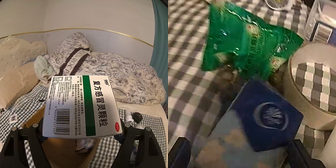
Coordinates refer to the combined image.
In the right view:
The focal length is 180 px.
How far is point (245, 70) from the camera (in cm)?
15.7
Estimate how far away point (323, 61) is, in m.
0.18
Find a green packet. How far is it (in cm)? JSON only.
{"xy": [245, 42], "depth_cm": 14.5}
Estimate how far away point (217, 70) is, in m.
0.17
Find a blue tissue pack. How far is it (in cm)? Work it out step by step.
Pixel: (254, 140)
Opposite edges: (220, 119), (284, 158)
Size in the image = √((284 − 220)² + (158 − 119)²) = 75 px
True size ≈ 4.9 cm
Distance from the camera = focal length × true size ÷ size in the image = 180 × 4.9 ÷ 75 = 11.8 cm
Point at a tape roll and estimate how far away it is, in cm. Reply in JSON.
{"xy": [327, 91], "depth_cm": 16.5}
